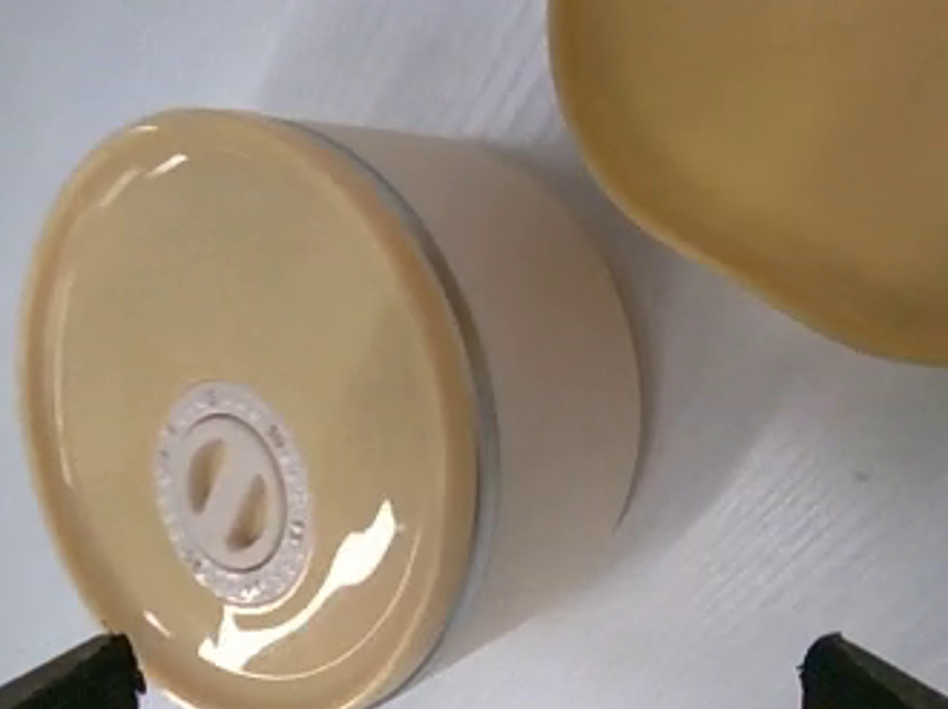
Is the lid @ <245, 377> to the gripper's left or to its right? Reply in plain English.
Left.

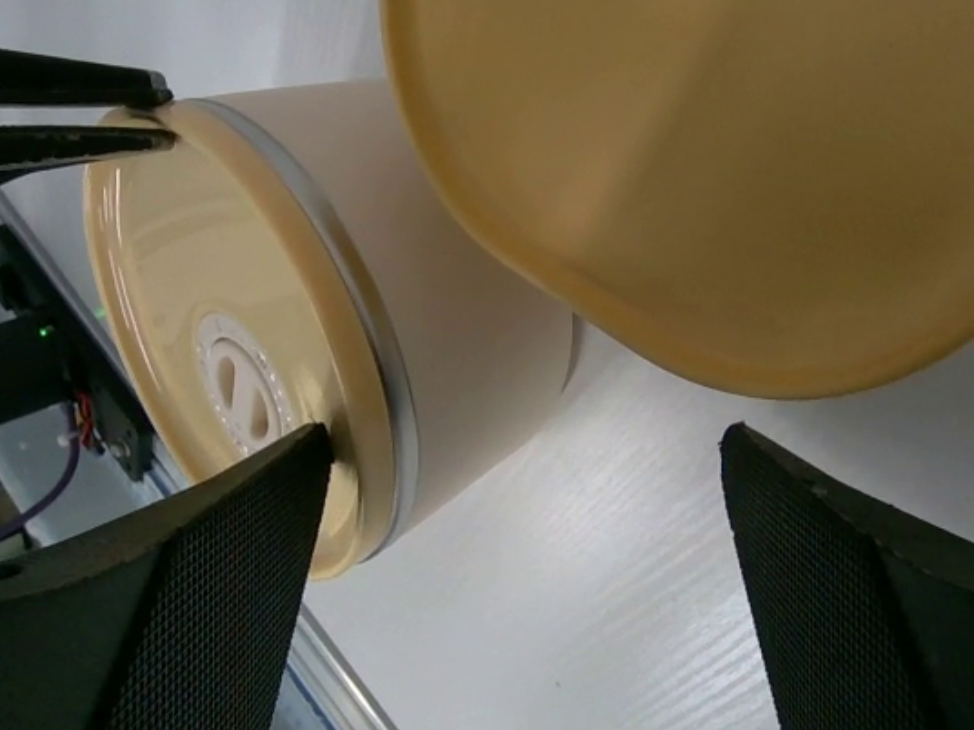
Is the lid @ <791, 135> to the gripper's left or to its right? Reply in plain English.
Right.

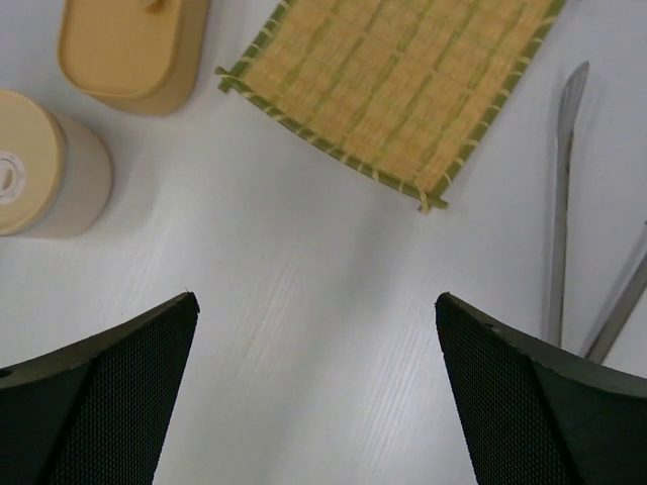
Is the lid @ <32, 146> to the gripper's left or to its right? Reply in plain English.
Left.

